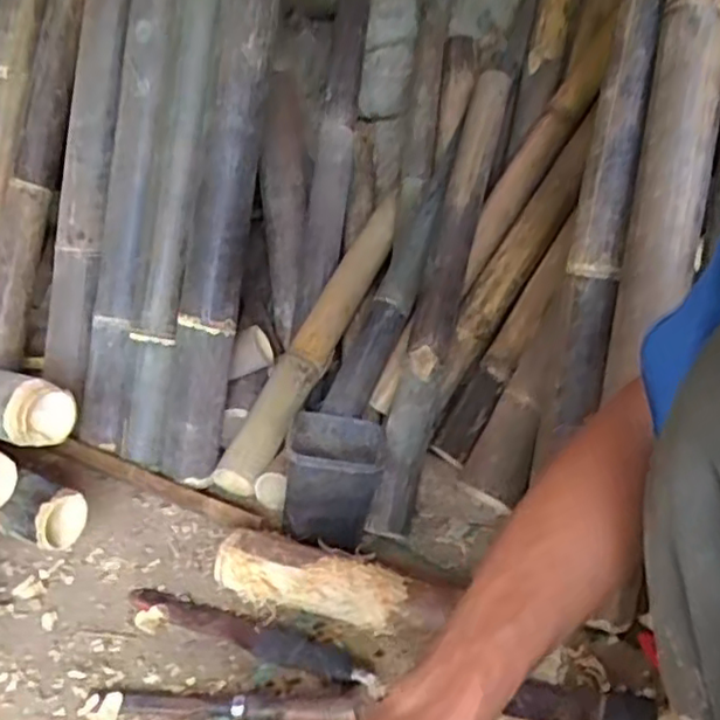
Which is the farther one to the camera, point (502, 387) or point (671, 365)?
point (502, 387)

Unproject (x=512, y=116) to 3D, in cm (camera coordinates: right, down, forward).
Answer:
(21.9, -35.0, 110.3)

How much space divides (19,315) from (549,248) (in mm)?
759

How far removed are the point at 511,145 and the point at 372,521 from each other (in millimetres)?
576

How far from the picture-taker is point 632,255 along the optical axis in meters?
0.748

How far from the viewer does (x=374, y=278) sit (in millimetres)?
1148

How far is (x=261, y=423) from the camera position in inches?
38.23

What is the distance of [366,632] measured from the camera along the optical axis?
74.1 centimetres

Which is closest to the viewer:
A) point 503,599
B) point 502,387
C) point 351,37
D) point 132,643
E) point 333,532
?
point 503,599

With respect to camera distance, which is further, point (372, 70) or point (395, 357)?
point (372, 70)

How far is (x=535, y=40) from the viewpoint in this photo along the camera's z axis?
3.678ft

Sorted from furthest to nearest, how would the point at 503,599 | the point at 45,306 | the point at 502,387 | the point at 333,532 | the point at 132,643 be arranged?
1. the point at 45,306
2. the point at 502,387
3. the point at 333,532
4. the point at 132,643
5. the point at 503,599

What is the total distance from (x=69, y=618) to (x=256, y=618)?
0.610ft

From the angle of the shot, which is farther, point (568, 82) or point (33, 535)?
point (568, 82)

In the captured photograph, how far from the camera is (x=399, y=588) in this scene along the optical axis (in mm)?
739

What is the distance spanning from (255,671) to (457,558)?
280mm

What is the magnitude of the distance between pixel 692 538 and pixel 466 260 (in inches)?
28.07

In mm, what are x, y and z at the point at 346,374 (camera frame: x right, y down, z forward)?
(-17, 19, 981)

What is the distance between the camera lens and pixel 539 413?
854 mm

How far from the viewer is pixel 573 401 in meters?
0.791

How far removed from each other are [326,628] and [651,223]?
1.647 ft

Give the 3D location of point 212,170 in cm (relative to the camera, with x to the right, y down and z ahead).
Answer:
(-17.2, -22.1, 89.1)

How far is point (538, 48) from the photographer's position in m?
1.112
